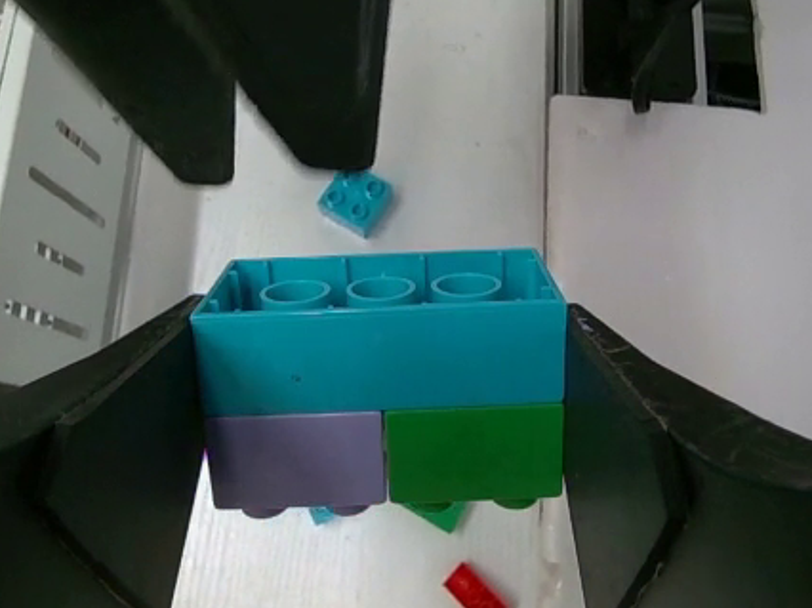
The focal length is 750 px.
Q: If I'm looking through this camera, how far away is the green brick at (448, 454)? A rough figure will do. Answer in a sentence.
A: From the viewpoint of this photo, the green brick at (448, 454) is 5in away.
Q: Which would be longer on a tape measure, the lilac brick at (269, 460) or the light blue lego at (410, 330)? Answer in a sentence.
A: Out of the lilac brick at (269, 460) and the light blue lego at (410, 330), the one that is bigger in person is the light blue lego.
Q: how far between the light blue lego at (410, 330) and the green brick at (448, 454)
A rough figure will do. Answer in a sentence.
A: The vector from the light blue lego at (410, 330) to the green brick at (448, 454) has a length of 1in.
